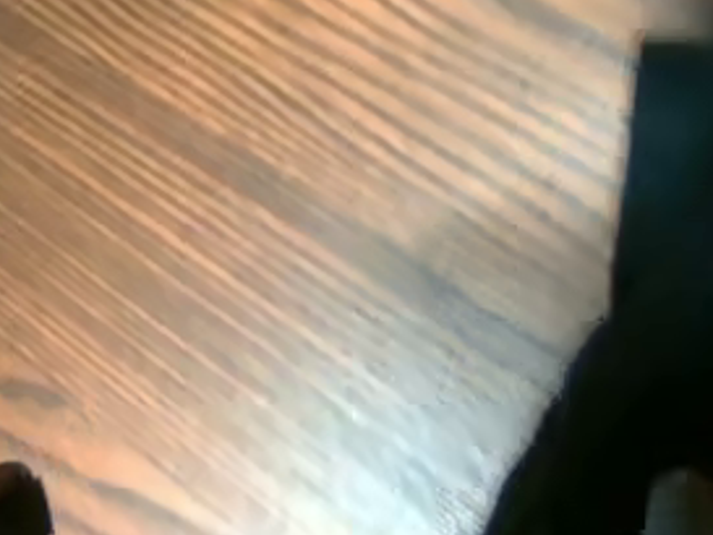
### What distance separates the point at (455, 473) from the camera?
Maybe 20.0 cm.

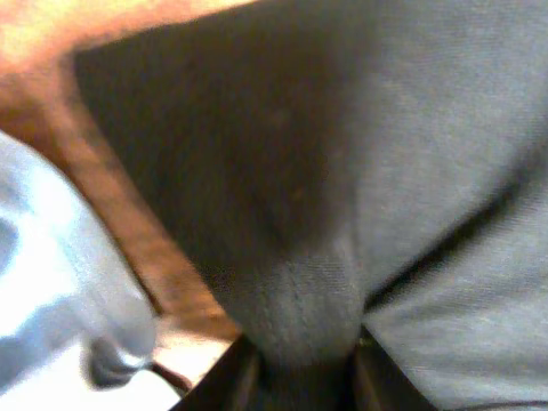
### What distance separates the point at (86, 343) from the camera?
Maybe 9.1 cm.

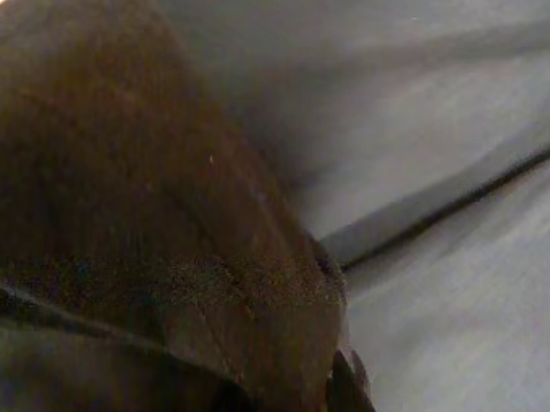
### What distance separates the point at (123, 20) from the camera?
Maybe 13.6 cm.

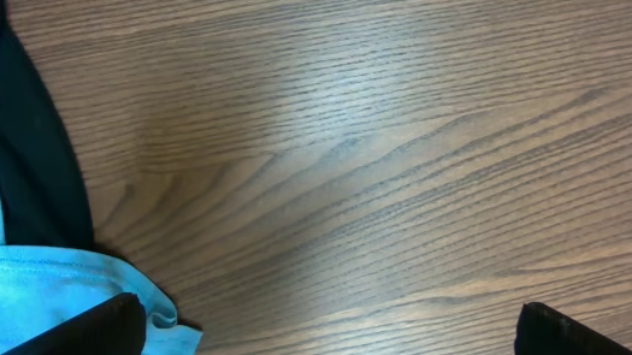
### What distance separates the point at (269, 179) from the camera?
Maybe 26.1 cm.

